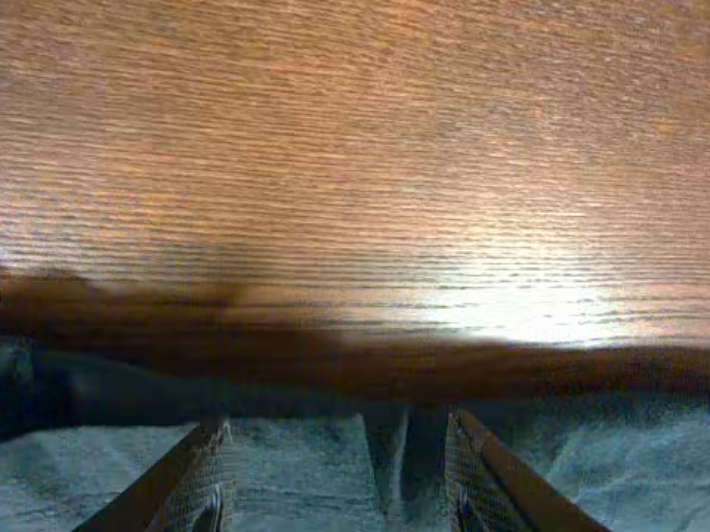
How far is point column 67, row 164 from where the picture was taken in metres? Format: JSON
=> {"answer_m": 0.131}
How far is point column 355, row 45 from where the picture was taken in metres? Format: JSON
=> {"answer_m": 0.133}
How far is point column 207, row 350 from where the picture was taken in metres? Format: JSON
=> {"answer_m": 0.160}
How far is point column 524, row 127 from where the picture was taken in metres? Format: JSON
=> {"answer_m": 0.150}
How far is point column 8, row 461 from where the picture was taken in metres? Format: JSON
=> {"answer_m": 0.150}
